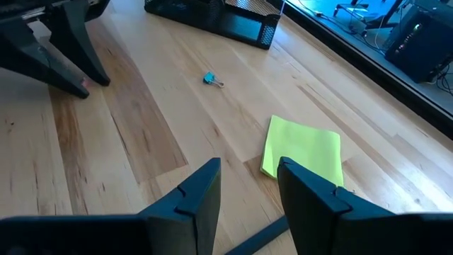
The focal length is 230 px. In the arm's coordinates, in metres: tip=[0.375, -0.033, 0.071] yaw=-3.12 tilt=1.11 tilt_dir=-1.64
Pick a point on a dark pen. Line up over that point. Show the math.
Dark pen: at (253, 237)
Spot straight below the gripper: (226, 229)
Gap right in the picture ≈ 0.019 m
Gap up in the picture ≈ -0.005 m
Picture right, in the arm's axes = (cos(yaw), sin(yaw)) = (cos(-3.12), sin(-3.12)) = (-1.000, -0.022)
Picture up, in the arm's axes = (-sin(yaw), cos(yaw)) = (0.022, -1.000)
Move = gap right × picture right + gap up × picture up = 0.019 × (-1.000, -0.022) + (-0.005) × (0.022, -1.000) = (-0.019, 0.005) m
New position = tip + move = (0.375, -0.033) + (-0.019, 0.005) = (0.356, -0.028) m
Distance to move = √((-0.019)² + 0.005²) = 0.01965 m
Lined up before the move (within 0.02 m)? 0.01965 < 0.02, so yes
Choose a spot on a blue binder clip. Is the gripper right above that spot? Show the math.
Blue binder clip: at (209, 78)
Spot straight below the gripper: (226, 229)
Gap right in the picture ≈ -0.023 m
Gap up in the picture ≈ 0.168 m
Picture right, in the arm's axes = (cos(yaw), sin(yaw)) = (cos(-3.12), sin(-3.12)) = (-1.000, -0.022)
Picture up, in the arm's axes = (-sin(yaw), cos(yaw)) = (0.022, -1.000)
Move = gap right × picture right + gap up × picture up = -0.023 × (-1.000, -0.022) + 0.168 × (0.022, -1.000) = (0.027, -0.167) m
New position = tip + move = (0.375, -0.033) + (0.027, -0.167) = (0.402, -0.200) m
Distance to move = √(0.027² + (-0.167)²) = 0.169 m
Lined up (within 0.02 m)? 0.169 ≥ 0.02, so no
